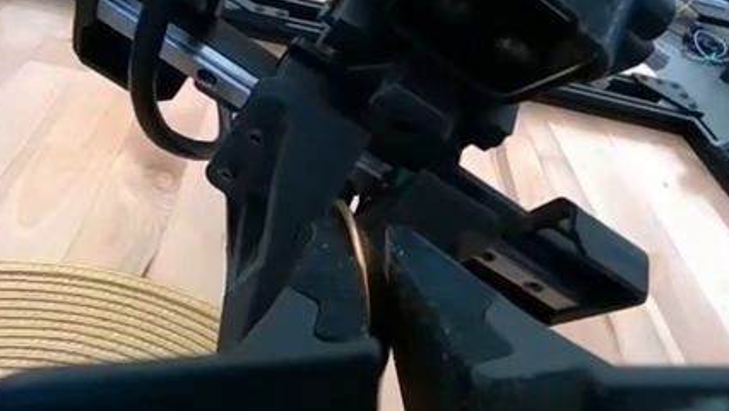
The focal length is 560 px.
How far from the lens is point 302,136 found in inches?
5.46

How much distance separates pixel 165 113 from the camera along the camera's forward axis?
39.6cm

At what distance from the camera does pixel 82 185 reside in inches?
12.75

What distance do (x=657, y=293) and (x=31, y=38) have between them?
1.668 ft

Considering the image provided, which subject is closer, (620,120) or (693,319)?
(693,319)

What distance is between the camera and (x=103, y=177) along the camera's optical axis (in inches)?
13.15

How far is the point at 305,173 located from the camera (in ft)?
0.449

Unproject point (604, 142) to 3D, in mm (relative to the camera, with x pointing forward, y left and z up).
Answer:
(544, -228, 61)

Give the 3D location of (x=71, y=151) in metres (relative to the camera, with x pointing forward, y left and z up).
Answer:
(0.342, 0.189, 0.035)

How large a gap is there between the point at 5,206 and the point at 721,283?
48.5cm

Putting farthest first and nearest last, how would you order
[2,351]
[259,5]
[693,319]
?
[259,5] > [693,319] > [2,351]

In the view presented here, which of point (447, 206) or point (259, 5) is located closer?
point (447, 206)

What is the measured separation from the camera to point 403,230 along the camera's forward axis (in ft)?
0.338

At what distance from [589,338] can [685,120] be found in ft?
1.160

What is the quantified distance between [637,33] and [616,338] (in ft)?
0.877

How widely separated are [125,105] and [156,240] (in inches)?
5.30

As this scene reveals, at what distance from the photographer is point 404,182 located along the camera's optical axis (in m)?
0.156

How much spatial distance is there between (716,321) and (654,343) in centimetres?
6.6

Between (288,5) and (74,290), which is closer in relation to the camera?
(74,290)

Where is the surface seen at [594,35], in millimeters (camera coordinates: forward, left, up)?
(118, -48, 36)

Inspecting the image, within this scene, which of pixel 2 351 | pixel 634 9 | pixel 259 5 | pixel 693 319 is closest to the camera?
pixel 634 9

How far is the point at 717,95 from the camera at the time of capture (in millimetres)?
2810

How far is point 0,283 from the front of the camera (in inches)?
10.07
